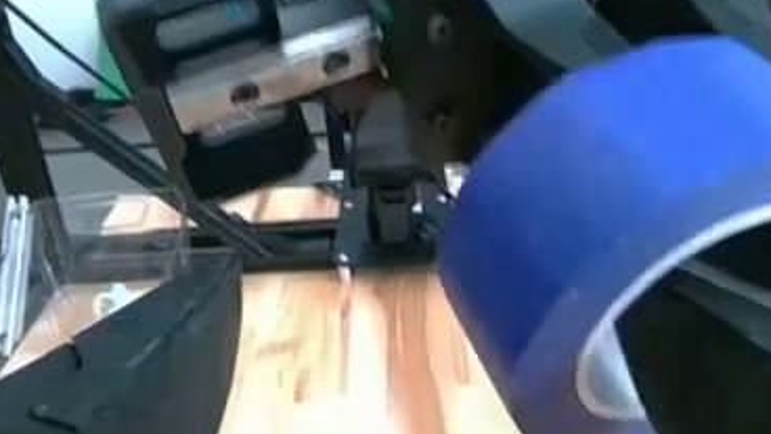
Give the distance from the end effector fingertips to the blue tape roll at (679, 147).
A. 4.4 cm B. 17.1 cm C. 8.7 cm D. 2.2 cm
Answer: A
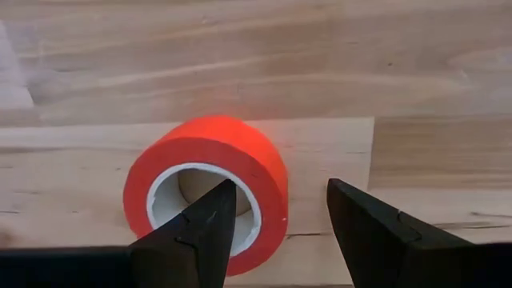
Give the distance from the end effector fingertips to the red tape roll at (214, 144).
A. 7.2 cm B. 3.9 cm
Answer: B
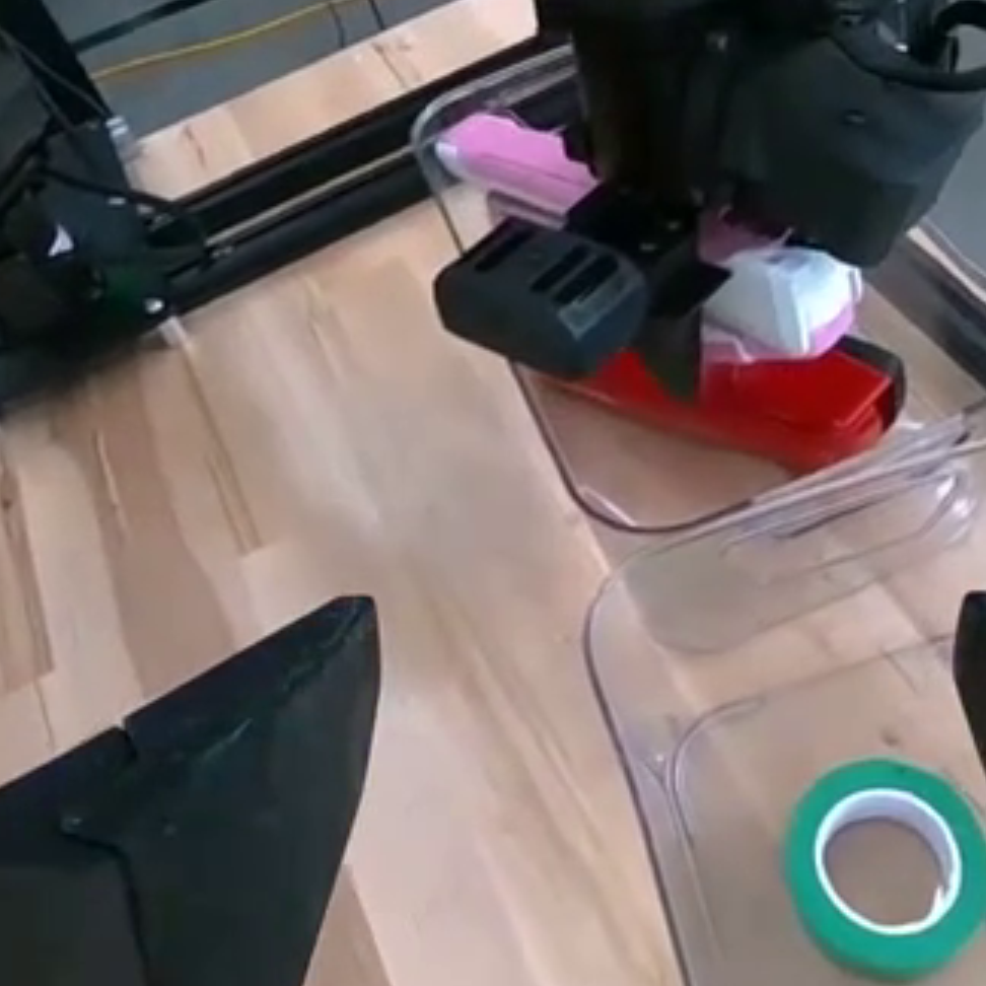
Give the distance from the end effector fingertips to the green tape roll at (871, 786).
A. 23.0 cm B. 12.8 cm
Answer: A
